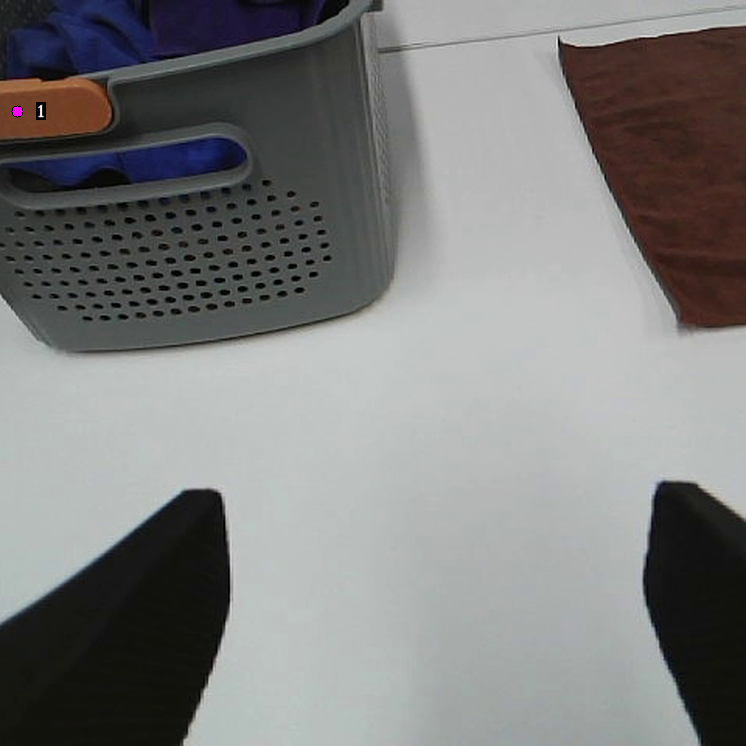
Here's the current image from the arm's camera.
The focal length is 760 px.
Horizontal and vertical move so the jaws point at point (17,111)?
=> 17.0 centimeters to the left / 4.7 centimeters up
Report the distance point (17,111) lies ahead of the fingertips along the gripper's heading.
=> 23.6 centimeters
